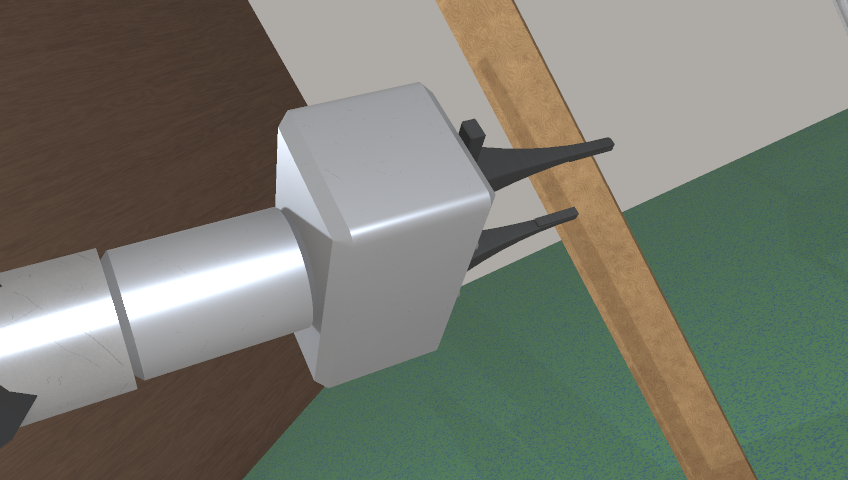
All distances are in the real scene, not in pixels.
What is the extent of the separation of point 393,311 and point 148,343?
0.284 ft

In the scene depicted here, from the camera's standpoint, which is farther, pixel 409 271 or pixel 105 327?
pixel 409 271

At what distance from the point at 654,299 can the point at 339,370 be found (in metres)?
1.06

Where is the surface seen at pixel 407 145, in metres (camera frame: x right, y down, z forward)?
(-0.006, -0.032, 0.279)

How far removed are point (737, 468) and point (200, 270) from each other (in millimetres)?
1298

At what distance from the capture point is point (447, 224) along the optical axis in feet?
0.89

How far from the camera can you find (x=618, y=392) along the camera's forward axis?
2.56 meters

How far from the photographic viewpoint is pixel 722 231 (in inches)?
132.94

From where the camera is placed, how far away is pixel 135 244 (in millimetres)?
282

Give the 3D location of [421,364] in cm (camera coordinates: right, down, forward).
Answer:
(-1.1, 56.8, 379.4)

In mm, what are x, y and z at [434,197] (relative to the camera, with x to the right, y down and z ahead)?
(3, -14, 268)

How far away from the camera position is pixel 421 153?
10.93 inches

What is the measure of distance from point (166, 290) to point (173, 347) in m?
0.02

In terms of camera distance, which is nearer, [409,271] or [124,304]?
[124,304]

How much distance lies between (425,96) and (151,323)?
4.74 inches

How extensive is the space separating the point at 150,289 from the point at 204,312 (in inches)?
0.73

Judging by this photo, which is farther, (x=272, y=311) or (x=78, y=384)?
(x=272, y=311)

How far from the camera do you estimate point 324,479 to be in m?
3.13

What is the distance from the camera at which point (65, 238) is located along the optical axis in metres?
3.31

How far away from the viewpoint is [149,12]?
421.0 cm

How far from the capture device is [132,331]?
265 mm
